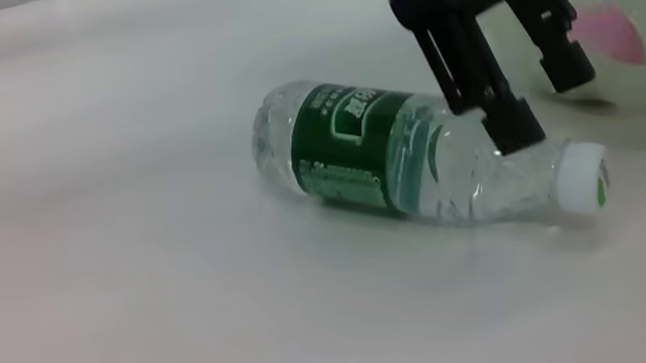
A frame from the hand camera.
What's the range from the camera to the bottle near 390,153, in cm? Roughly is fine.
The depth of the bottle near 390,153 is 40 cm.

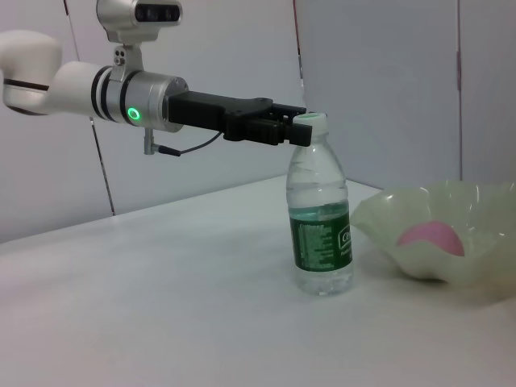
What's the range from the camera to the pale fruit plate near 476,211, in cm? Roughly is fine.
The depth of the pale fruit plate near 476,211 is 58 cm.

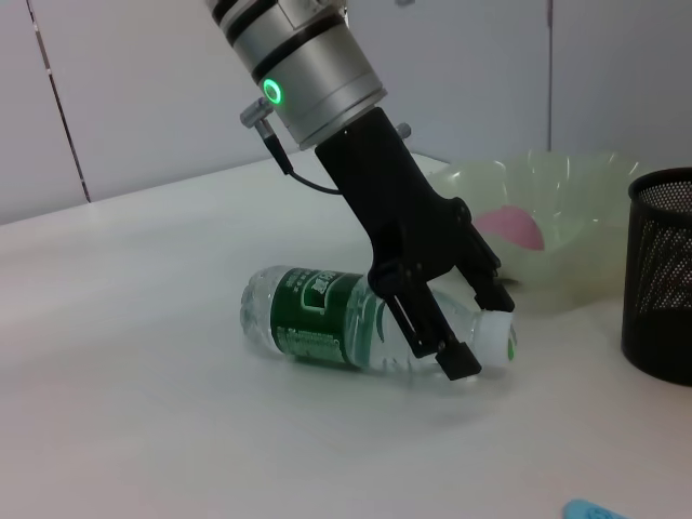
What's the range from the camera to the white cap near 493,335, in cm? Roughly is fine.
The depth of the white cap near 493,335 is 38 cm.

